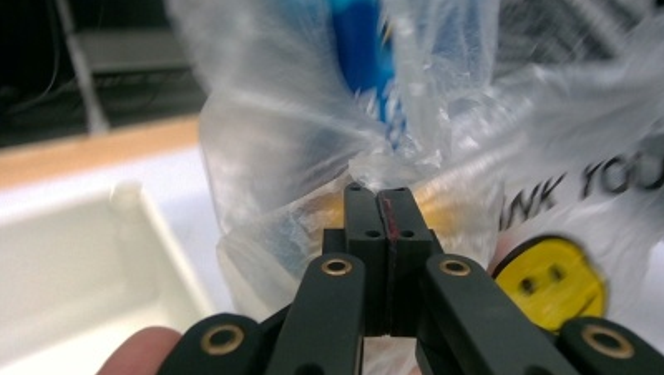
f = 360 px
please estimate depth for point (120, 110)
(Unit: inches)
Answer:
64.7
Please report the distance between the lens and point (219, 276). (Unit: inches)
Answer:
10.8
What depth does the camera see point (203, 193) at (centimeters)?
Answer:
34.6
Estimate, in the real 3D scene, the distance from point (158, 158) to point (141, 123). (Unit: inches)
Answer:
54.8
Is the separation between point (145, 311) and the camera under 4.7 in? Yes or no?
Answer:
No.
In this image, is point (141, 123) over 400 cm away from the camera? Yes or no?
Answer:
No.
